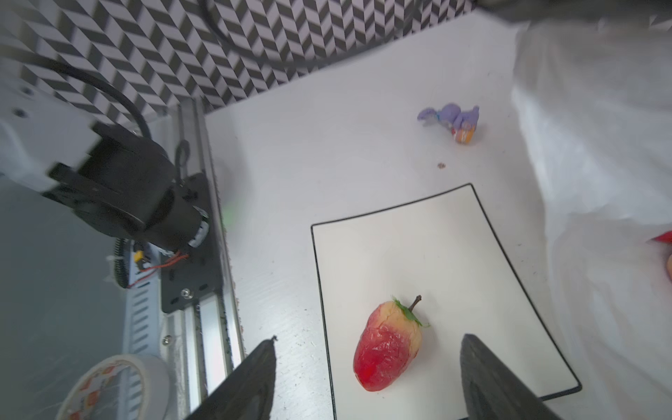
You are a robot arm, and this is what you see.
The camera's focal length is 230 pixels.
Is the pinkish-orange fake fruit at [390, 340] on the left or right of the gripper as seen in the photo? Right.
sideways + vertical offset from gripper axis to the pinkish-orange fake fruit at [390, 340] 3.8 centimetres right, 9.7 centimetres down.
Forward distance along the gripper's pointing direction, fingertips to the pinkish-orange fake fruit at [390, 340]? Approx. 7.6 centimetres.
